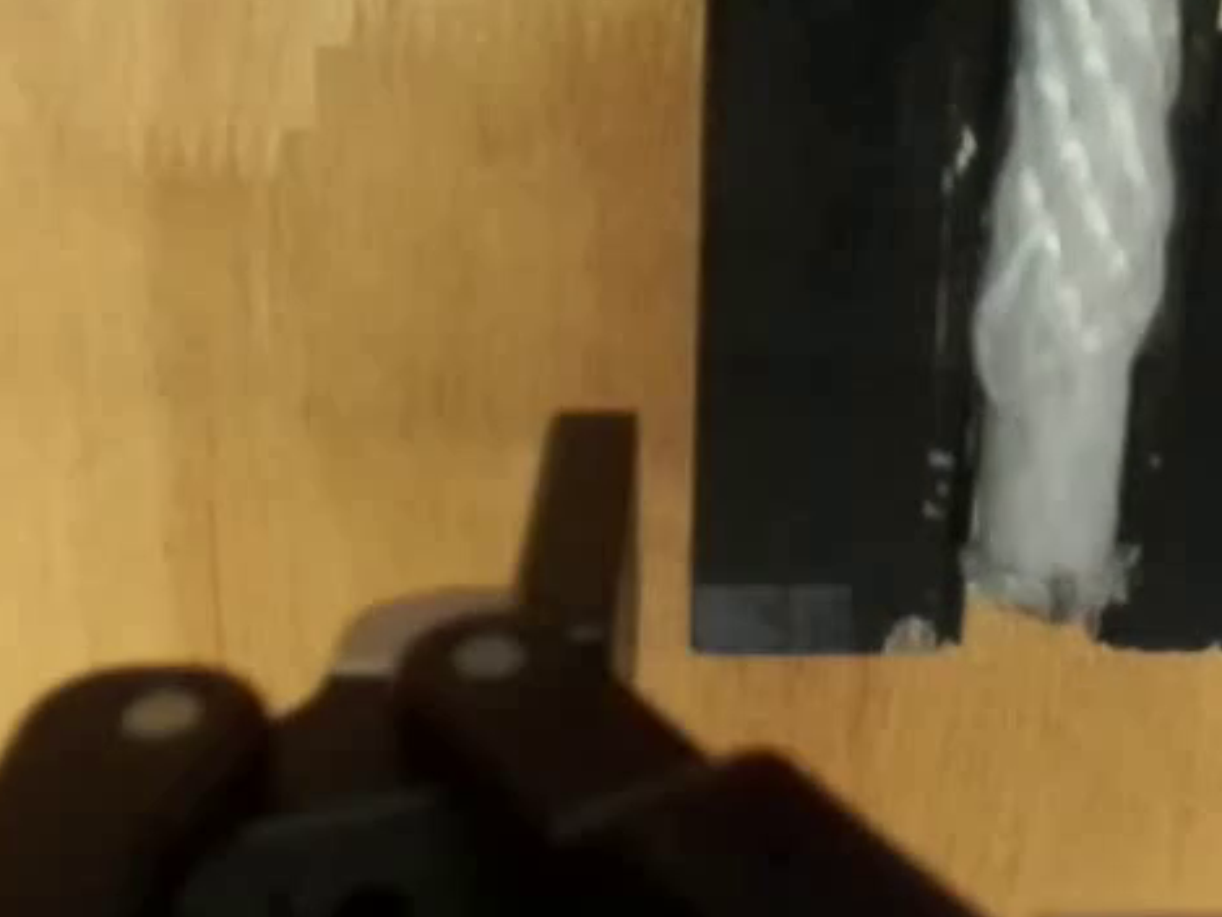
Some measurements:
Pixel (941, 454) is 56 millimeters above the table.
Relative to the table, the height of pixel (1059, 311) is 58 millimeters.
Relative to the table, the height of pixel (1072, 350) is 58 millimeters.
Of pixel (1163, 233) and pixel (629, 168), pixel (629, 168) is lower.
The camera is 224 millimeters above the table.
